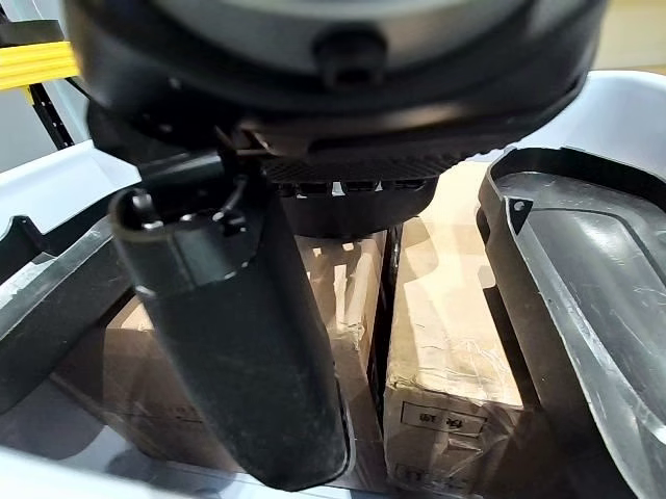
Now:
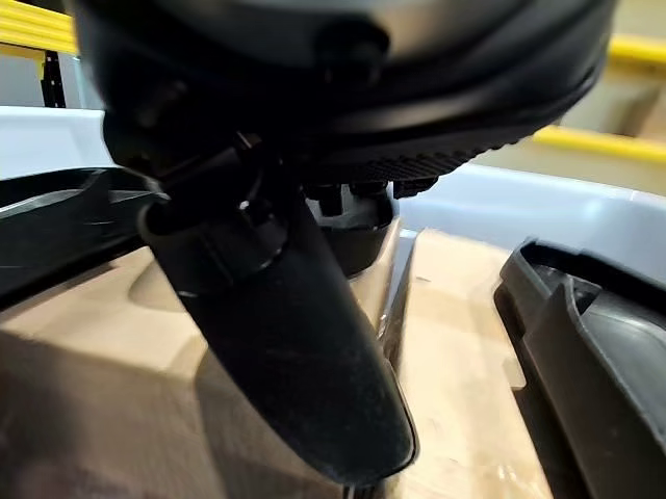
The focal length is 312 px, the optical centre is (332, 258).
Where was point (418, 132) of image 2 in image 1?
on the gripper
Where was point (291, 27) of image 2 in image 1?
on the gripper
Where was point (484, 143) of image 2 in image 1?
on the gripper
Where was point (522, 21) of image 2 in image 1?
on the gripper
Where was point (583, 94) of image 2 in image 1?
on the gripper
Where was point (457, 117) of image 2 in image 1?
on the gripper
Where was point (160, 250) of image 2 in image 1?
on the gripper
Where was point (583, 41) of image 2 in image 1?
on the gripper
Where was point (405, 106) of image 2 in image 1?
on the gripper
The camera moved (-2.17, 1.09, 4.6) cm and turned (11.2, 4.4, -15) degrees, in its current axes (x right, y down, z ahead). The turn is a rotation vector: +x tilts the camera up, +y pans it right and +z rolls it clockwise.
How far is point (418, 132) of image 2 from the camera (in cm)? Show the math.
In image 1: it moves with the camera, so can't triangulate
Estimated depth ≈ 5.4 cm
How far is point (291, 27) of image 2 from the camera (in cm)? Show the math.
In image 1: it moves with the camera, so can't triangulate
Estimated depth ≈ 4.3 cm
